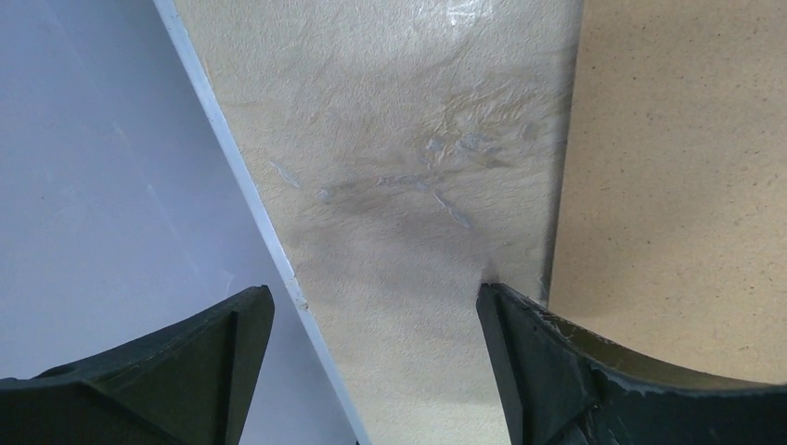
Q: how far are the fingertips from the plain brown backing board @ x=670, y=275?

10 cm

